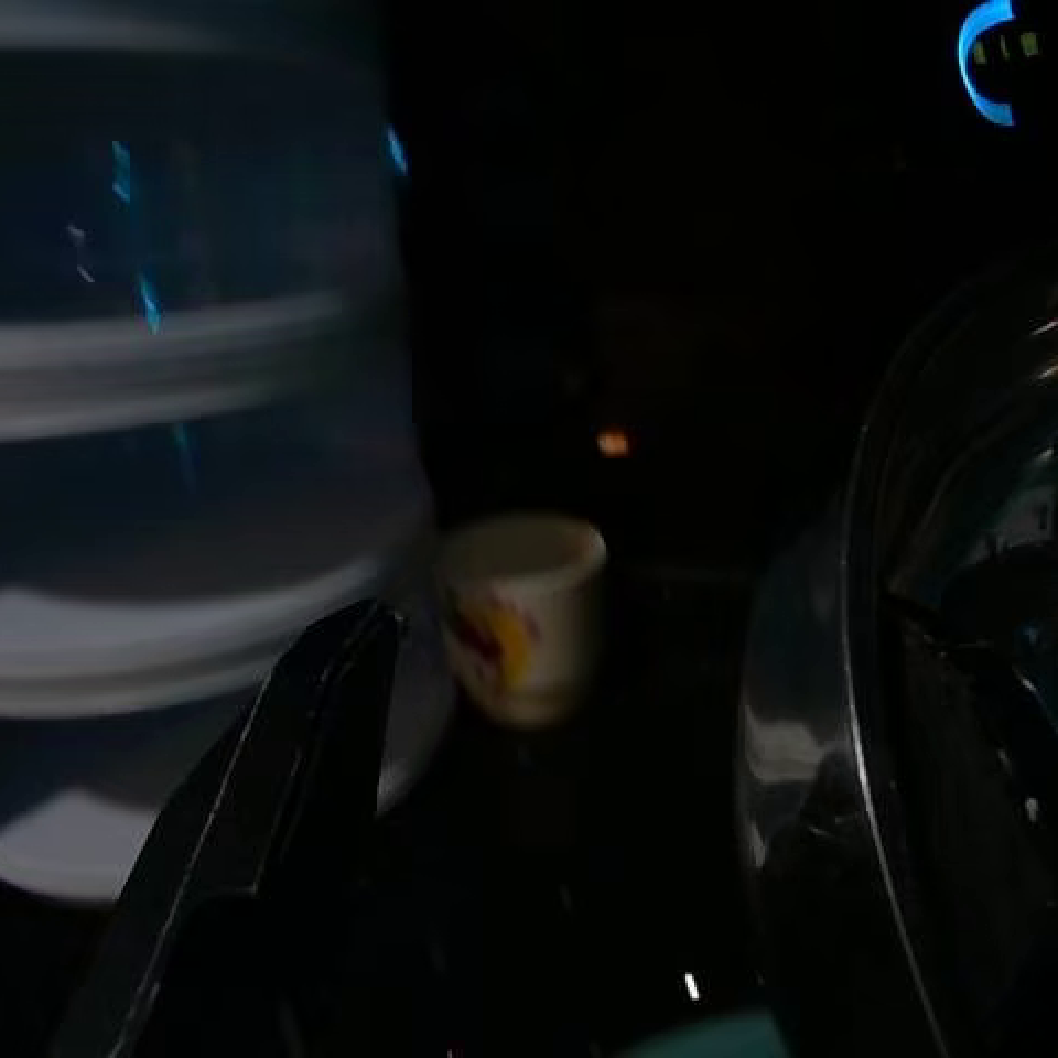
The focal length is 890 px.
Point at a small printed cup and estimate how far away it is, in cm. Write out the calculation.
Location: (521, 613)
Edge pixels: (439, 610), (597, 628)
Size in pixels = sqrt((597 - 439)^2 + (628 - 610)^2) = 159 px
Physical size: about 7.6 cm
Distance from the camera = focal length * physical size / size in pixels = 890 * 7.6 / 159 = 42.5 cm
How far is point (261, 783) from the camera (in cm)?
7.3
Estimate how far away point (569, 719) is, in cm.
43.9
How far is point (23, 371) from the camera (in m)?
0.261
